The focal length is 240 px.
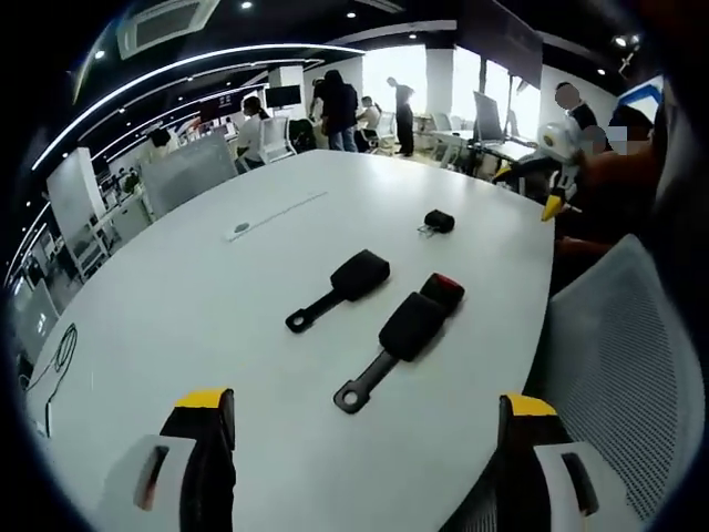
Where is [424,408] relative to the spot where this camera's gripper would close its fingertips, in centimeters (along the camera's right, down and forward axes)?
(5.6, 7.1, 9.2)

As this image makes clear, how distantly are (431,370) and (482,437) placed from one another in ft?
0.317

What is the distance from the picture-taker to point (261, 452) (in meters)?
0.171

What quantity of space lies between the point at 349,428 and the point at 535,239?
1.691 ft

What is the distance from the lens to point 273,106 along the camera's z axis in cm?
254.6

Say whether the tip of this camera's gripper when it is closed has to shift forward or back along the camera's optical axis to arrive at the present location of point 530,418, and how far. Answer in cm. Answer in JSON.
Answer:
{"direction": "back", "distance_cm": 5.0}

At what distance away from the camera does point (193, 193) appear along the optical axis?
0.778 m

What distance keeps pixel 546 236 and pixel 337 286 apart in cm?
50.3

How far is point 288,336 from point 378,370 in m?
0.119

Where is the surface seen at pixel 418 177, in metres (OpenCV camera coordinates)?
(0.162, -0.318, 0.662)

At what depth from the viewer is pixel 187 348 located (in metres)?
0.255

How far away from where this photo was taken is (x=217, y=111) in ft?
7.619

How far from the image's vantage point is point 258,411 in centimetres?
20.4

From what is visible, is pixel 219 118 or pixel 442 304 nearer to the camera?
pixel 442 304

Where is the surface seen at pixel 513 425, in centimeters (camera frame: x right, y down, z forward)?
(5.7, 5.5, 6.4)

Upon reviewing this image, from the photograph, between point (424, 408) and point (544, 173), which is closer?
point (424, 408)

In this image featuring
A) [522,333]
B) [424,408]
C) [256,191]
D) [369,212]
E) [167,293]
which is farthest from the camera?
[256,191]

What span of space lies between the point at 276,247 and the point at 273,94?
3.569 meters

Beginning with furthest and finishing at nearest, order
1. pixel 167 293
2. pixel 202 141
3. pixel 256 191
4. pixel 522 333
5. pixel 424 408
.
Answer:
pixel 202 141
pixel 256 191
pixel 167 293
pixel 522 333
pixel 424 408

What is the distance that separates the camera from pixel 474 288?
0.323m

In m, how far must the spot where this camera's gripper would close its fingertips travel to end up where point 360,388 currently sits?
0.121

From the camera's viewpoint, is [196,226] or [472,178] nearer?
[196,226]

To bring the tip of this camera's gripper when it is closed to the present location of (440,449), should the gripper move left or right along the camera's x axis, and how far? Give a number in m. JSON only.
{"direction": "right", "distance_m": 0.068}

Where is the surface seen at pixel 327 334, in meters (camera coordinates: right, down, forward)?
(-0.047, 0.065, 0.278)

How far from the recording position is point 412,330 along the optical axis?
245 mm

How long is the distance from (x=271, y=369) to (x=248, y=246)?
27.8 centimetres

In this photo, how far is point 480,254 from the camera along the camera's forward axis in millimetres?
383
